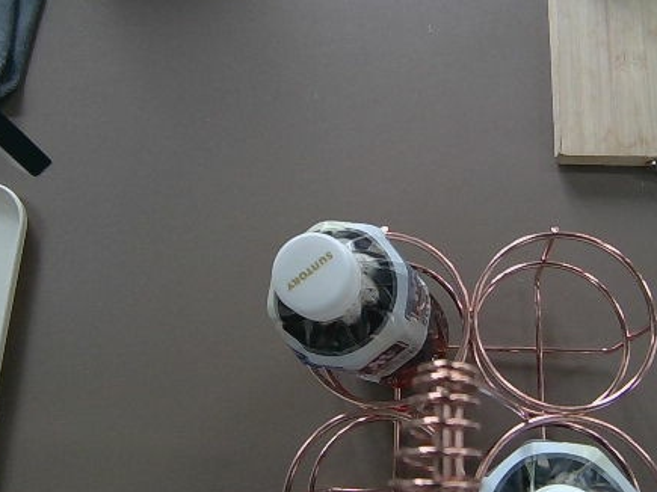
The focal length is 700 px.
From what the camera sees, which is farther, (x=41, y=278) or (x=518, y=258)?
(x=41, y=278)

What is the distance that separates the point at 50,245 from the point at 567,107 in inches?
14.79

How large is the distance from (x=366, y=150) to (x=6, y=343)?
27.9 centimetres

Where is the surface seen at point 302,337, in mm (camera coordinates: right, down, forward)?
(-11, 39, 307)

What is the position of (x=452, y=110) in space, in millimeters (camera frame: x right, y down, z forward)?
(89, -98, 500)

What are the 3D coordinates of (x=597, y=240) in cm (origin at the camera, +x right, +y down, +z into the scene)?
(17.7, -0.3, 45.4)

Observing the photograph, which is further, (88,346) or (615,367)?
(88,346)

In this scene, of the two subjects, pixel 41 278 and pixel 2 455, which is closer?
pixel 2 455

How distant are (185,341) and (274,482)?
4.25 inches

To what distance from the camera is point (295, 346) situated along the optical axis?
0.314 meters

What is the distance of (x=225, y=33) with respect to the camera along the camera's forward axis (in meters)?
0.545

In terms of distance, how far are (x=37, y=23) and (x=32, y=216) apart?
0.550 feet

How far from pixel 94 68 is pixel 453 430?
1.274ft

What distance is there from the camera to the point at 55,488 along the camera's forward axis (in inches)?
18.12

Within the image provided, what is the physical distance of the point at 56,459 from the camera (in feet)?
1.527

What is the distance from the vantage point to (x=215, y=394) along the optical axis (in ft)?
1.520

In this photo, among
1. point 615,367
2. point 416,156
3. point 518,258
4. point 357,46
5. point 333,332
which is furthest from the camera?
point 357,46

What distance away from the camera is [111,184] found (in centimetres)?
51.9

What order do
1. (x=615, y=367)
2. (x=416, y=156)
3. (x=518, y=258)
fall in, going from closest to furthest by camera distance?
(x=615, y=367) → (x=518, y=258) → (x=416, y=156)

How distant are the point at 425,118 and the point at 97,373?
0.933 feet

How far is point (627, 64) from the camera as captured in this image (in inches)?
18.82

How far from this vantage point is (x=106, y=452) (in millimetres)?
462

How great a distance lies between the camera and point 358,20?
53.3 cm
